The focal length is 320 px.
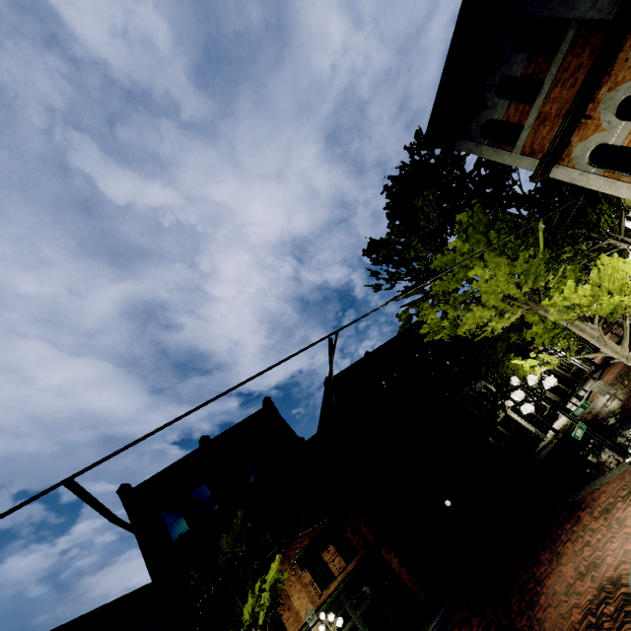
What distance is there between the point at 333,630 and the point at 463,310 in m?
14.3

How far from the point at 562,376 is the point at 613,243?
1950 centimetres

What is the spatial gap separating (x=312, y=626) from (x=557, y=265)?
68.7 ft

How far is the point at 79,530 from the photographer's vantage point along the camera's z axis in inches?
3118

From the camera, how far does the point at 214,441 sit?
21438 millimetres

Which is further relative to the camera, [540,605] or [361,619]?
[361,619]

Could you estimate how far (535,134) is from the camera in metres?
8.28

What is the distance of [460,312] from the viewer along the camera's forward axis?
9367 millimetres

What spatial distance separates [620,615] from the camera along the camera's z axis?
5.98 meters

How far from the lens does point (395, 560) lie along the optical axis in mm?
17453

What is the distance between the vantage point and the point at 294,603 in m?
15.8

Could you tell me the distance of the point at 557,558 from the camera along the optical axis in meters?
9.58

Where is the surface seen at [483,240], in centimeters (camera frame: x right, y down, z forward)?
(482, -216, 905)

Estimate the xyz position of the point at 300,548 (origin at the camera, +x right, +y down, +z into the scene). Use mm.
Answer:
(-860, 13118, 17750)

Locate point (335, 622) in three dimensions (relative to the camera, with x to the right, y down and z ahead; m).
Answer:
(0.87, 13.27, 13.63)

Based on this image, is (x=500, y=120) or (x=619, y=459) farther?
(x=619, y=459)

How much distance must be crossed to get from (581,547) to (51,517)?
10746 centimetres

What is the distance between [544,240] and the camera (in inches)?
541

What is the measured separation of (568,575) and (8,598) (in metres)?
102

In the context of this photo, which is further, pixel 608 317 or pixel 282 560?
pixel 282 560

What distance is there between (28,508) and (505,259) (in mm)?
108464

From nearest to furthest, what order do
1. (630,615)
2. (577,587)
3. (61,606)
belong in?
(630,615)
(577,587)
(61,606)

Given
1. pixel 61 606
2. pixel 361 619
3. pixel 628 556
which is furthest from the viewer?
pixel 61 606
